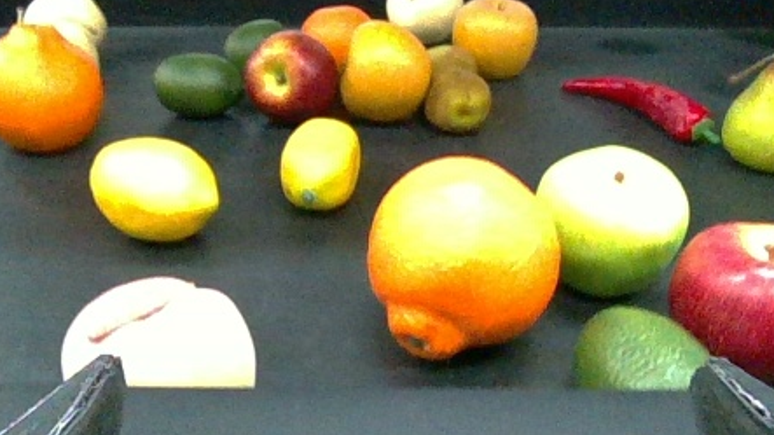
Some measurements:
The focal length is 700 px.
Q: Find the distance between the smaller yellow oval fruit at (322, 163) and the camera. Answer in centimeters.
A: ~47.0 cm
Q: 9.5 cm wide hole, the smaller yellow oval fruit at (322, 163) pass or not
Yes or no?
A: yes
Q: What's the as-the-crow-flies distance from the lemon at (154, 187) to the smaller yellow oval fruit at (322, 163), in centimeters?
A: ~11.2 cm
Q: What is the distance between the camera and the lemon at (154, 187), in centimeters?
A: ~42.4 cm
